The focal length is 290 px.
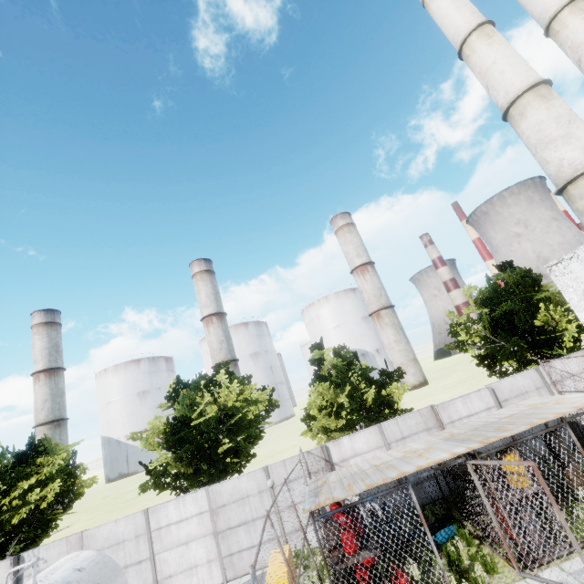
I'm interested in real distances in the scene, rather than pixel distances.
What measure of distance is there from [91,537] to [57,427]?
206 ft

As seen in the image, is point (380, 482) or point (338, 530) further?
point (338, 530)

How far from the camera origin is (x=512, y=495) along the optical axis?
28.5 ft

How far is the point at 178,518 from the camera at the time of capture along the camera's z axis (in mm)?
13375

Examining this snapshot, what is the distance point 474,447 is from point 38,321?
84804mm

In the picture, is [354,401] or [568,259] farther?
[354,401]

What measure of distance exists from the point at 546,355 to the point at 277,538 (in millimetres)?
18439

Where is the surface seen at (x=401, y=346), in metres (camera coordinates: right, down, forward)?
(22.35, 11.03, 59.34)

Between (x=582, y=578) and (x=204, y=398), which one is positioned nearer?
(x=582, y=578)

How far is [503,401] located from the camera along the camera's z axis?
14516mm

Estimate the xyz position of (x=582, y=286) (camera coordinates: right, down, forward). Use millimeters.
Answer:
(11594, -200, 11648)

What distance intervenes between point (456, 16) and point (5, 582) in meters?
34.2

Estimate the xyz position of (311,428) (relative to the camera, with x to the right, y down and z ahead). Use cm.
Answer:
(113, 783, 1677)

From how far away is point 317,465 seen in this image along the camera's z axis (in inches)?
542

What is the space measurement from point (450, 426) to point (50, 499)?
2068cm

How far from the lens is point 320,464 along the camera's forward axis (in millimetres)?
13766

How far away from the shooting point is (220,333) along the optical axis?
206 feet

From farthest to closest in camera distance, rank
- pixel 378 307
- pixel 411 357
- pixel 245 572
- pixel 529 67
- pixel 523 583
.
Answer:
pixel 378 307 > pixel 411 357 > pixel 529 67 > pixel 245 572 > pixel 523 583

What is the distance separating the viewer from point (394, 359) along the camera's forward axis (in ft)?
196

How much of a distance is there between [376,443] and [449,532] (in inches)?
164

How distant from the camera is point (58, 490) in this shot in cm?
1555

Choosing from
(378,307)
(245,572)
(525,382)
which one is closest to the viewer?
(245,572)

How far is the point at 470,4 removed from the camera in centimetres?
2028
